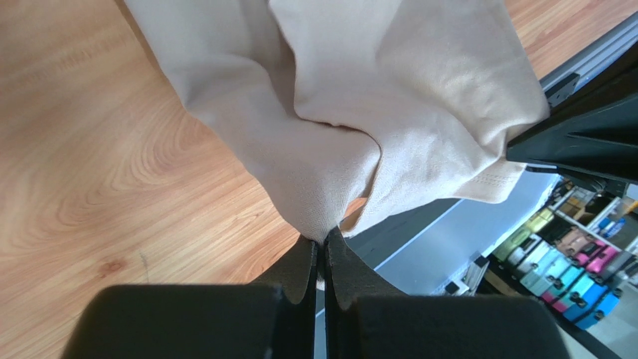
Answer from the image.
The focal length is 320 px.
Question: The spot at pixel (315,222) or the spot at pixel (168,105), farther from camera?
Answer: spot at pixel (168,105)

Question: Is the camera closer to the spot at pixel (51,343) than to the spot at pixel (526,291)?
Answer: Yes

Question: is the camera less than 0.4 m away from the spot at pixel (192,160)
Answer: Yes

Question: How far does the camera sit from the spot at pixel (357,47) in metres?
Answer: 0.193

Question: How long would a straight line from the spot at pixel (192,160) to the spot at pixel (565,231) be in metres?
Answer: 4.466

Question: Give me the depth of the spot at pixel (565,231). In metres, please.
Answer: 3.617

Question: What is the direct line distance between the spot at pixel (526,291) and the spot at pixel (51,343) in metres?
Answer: 4.427

